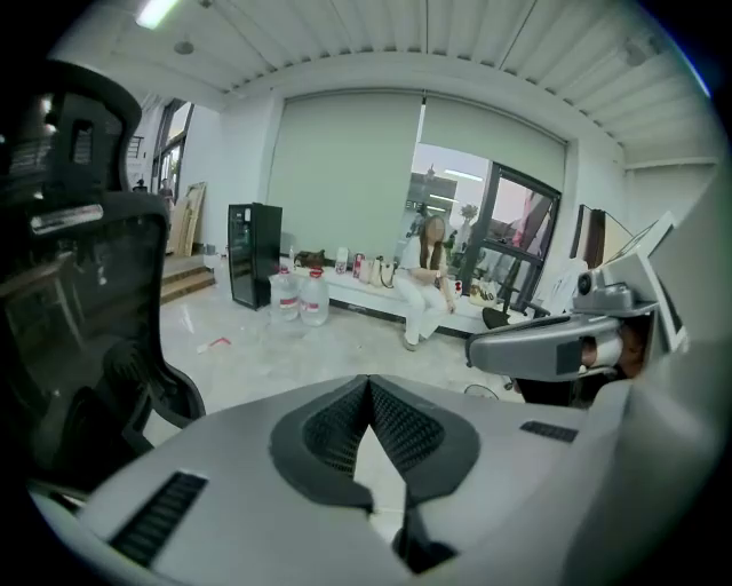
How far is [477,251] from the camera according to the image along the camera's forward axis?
1.769 m

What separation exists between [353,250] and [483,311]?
5.180ft

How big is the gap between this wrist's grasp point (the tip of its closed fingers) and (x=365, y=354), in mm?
1403

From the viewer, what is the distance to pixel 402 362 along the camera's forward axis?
140.9cm

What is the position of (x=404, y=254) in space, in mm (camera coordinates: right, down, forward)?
(354, -360, 1626)

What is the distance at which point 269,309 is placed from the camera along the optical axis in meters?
1.740

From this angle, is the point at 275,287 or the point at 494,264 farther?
the point at 494,264

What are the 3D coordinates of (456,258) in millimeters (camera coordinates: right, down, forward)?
(1027, -391, 1844)

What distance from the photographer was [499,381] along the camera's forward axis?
128.2 centimetres

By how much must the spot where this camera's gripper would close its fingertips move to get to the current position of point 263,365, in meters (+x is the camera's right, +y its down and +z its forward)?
(-0.759, 0.480, 0.976)

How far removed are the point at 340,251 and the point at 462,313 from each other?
1.572 meters

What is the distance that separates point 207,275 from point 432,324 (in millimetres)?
3050

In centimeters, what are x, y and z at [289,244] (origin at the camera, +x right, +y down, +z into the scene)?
(-103.3, -63.5, 214.6)

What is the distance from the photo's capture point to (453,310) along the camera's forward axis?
5.195 feet

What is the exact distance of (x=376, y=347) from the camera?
1535 mm

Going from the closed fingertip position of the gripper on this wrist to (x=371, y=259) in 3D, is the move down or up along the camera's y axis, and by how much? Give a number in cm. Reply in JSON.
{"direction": "up", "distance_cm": 42.6}

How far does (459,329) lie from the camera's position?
1847mm

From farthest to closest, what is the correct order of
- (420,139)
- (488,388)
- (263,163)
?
1. (263,163)
2. (420,139)
3. (488,388)

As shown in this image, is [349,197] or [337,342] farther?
[349,197]

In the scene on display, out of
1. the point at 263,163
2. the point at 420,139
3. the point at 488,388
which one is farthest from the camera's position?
the point at 263,163

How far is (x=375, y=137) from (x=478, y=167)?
117.2 centimetres

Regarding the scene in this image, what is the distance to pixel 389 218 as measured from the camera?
1806 millimetres

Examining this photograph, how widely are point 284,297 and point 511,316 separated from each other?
2.555 metres

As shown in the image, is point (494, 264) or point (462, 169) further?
point (494, 264)

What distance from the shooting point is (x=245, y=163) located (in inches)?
66.90

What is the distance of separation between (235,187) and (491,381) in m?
3.792

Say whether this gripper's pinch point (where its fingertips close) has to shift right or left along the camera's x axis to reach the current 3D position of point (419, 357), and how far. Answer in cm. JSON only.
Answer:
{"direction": "right", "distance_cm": 46.4}
